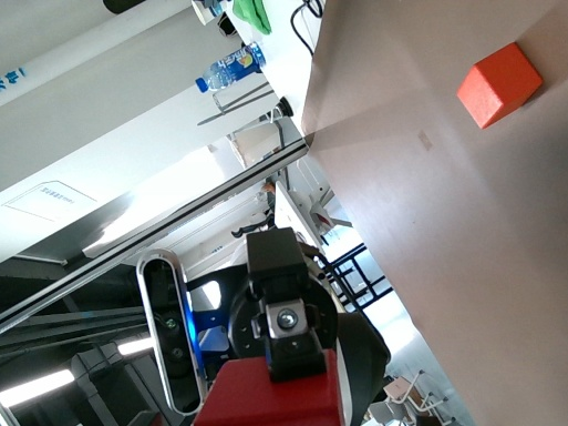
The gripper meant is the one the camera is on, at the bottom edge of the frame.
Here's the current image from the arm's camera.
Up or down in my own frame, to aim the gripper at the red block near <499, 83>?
Up.

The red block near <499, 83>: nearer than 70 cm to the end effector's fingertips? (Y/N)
Y.

